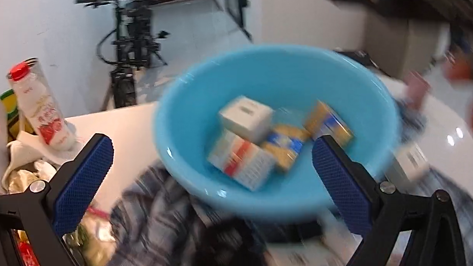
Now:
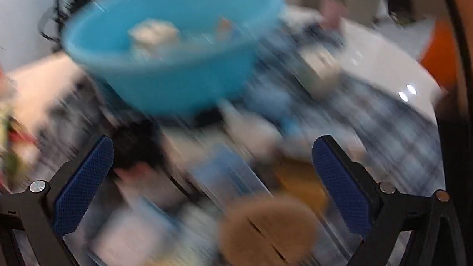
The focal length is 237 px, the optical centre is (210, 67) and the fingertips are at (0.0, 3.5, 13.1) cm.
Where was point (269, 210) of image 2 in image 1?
out of view
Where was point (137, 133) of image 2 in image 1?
[232, 236]
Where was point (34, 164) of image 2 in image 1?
[114, 254]
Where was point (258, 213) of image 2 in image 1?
out of view
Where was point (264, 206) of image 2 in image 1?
out of view
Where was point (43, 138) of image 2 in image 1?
[124, 228]
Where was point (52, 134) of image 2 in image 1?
[134, 226]
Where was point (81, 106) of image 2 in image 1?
[167, 196]
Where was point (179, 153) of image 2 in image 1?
out of view
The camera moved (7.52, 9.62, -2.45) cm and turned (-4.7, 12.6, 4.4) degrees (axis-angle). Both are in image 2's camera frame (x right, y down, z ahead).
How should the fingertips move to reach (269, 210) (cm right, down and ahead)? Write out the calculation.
Match in image 1: out of view, so can't triangulate
Estimated depth ≈ 14.6 cm
Right of the camera ≈ 4.3 cm
Down from the camera ≈ 10.4 cm
Offset = (right, down, depth) - fingertips = (4.3, 10.4, 14.6) - (0.0, 3.5, 13.1) = (4.3, 6.9, 1.5) cm
Is that point where the fingertips would close? no
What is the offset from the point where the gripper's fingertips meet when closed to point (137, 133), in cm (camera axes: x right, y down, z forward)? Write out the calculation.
Match in image 1: (232, 236)
Lens distortion: too large to triangulate
Estimated depth ≈ 24.1 cm
Right of the camera ≈ -8.0 cm
Down from the camera ≈ 7.1 cm
Offset = (right, down, depth) - fingertips = (-8.0, 7.1, 24.1) - (0.0, 3.5, 13.1) = (-8.0, 3.6, 11.0) cm
Is that point where the fingertips would close? no
